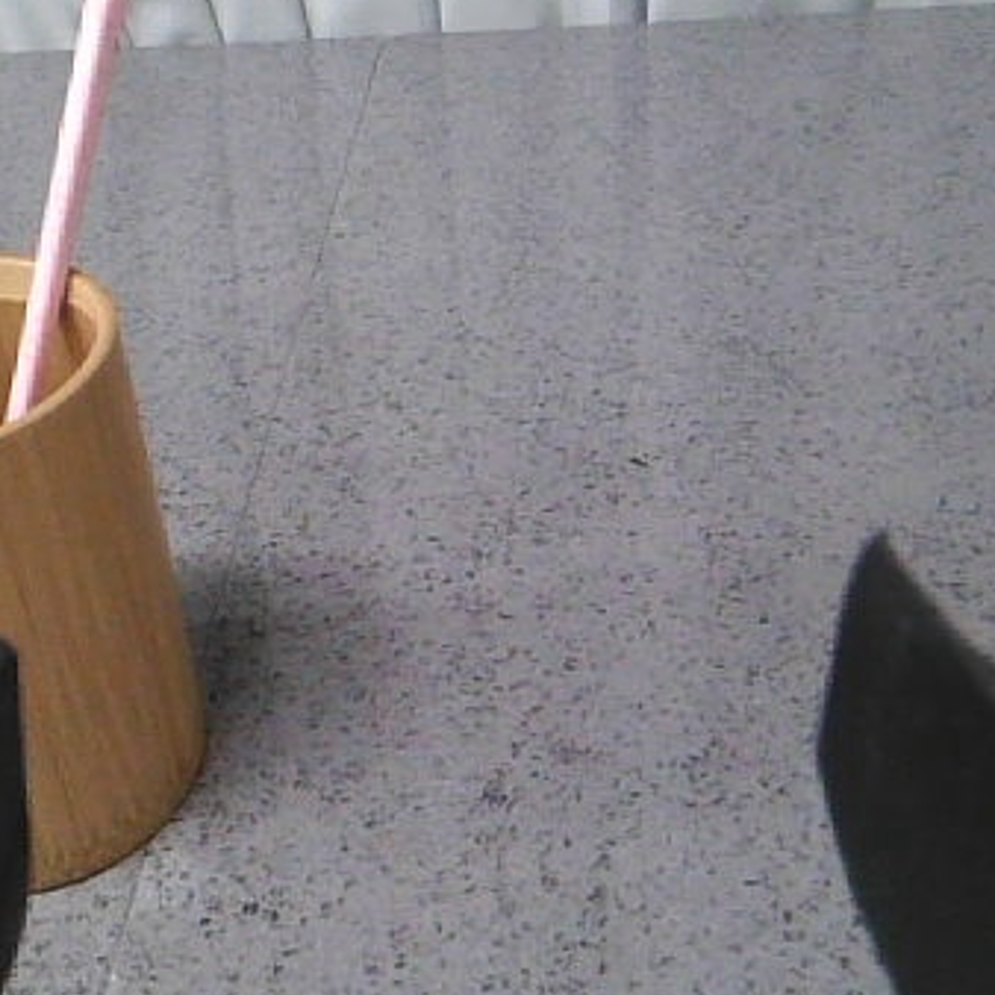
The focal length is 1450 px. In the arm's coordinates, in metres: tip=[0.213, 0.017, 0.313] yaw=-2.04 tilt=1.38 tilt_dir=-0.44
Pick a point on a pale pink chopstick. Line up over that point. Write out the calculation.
Pale pink chopstick: at (78, 125)
Going straight down, the gripper lands: below the image
Error right in the image ≈ -0.079 m
Error up in the image ≈ 0.217 m
Image right, in the arm's axes = (cos(yaw), sin(yaw)) = (cos(-2.04), sin(-2.04)) = (-0.452, -0.892)
Image up, in the arm's axes = (-sin(yaw), cos(yaw)) = (0.892, -0.452)
Move = error right * image right + error up * image up = -0.079 * (-0.452, -0.892) + 0.217 * (0.892, -0.452) = (0.229, -0.028) m
Target = tip + move = (0.213, 0.017) + (0.229, -0.028) = (0.442, -0.011) m
Length of the move = sqrt(0.229^2 + (-0.028)^2) = 0.231 m
Lined up before the move (within 0.02 m)? 0.231 >= 0.02, so no
